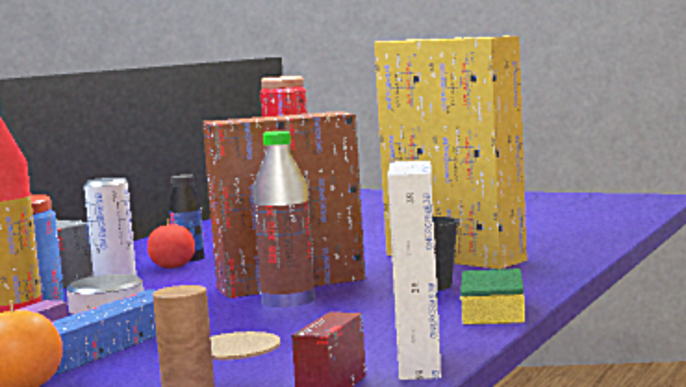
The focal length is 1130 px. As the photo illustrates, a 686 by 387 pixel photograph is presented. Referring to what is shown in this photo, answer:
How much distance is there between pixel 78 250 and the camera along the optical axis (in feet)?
4.926

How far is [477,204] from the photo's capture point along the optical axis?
1439 mm

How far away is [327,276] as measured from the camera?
140.5 centimetres

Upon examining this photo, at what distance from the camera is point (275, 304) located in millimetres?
1309

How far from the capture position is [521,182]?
1451 mm

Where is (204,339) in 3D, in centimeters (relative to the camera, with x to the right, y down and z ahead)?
(-12.0, 12.9, 100.5)

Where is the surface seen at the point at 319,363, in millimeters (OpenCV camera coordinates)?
(-19, 143, 950)

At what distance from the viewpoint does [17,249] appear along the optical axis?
48.49 inches

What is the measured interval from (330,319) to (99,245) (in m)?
0.571

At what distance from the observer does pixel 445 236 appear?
1319mm

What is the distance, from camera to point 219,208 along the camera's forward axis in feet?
4.448

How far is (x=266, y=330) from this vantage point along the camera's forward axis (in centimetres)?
120.8

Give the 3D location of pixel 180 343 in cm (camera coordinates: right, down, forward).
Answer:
(-13.9, 13.0, 99.4)
